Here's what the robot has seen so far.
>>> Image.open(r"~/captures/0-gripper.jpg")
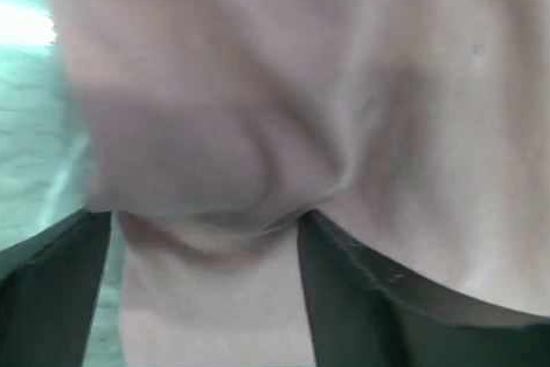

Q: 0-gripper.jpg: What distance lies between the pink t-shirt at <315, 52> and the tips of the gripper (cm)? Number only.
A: 6.4
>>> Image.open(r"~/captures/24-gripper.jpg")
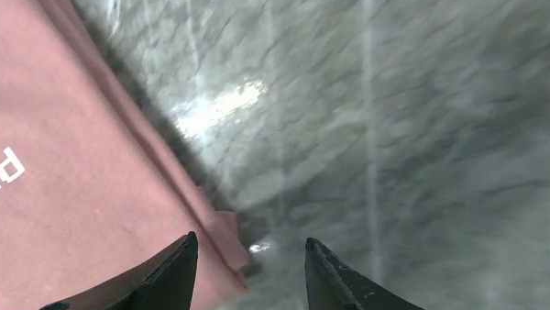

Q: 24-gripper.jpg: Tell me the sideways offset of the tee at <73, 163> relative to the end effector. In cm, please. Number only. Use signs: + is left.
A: 7.7
